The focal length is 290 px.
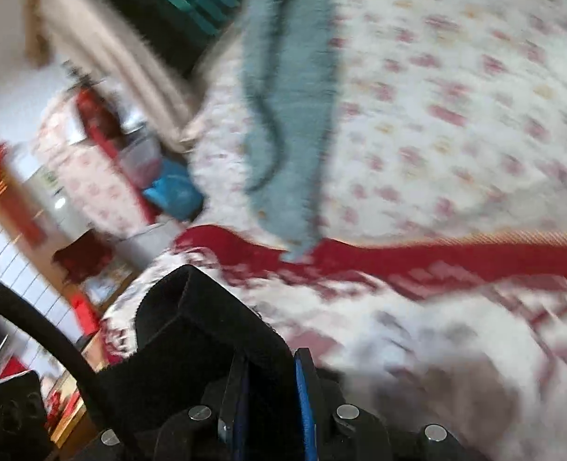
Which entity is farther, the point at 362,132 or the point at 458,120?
the point at 362,132

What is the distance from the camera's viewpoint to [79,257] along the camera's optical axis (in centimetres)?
134.4

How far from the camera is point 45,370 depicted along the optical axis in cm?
140.2

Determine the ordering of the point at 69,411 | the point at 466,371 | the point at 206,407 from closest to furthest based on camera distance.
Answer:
the point at 206,407 < the point at 466,371 < the point at 69,411

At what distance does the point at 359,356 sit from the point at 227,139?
714 millimetres

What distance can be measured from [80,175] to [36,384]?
1774 mm

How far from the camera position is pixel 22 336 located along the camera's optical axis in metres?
1.35

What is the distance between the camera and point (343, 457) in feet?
0.19

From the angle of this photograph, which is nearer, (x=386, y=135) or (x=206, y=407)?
(x=206, y=407)

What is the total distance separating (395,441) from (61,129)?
199.0cm

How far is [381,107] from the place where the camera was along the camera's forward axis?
0.42 m

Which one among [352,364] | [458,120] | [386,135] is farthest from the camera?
[386,135]

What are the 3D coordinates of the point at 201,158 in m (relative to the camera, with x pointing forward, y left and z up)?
(0.984, 0.284, 0.266)

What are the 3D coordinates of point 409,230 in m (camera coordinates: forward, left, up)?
(0.421, -0.195, 0.005)

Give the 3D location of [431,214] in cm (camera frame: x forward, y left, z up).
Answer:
(37.8, -21.3, 3.1)

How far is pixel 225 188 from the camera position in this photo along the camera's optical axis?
0.87m

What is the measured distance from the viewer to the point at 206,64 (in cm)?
106.7

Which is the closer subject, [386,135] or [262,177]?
[386,135]

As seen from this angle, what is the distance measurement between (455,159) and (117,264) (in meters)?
1.68

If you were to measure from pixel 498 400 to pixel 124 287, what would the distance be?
1756 millimetres

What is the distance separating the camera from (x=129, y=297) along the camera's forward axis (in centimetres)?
76.1

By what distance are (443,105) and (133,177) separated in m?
1.10

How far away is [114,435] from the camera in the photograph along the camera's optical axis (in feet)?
0.19
